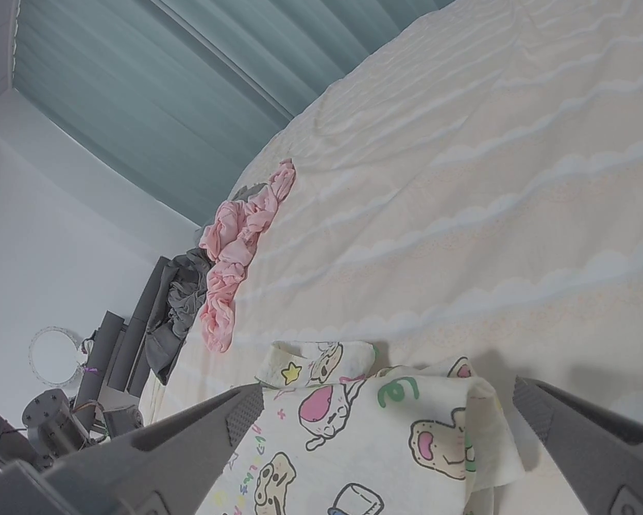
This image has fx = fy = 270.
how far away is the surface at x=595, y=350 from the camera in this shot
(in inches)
3.2 inches
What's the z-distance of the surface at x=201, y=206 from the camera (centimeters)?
239.4 centimeters
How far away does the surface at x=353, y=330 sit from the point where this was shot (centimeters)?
22.4 centimeters
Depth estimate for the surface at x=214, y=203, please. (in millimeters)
2309 millimeters
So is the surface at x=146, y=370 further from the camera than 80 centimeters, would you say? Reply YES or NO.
YES
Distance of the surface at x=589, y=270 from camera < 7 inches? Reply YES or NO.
YES
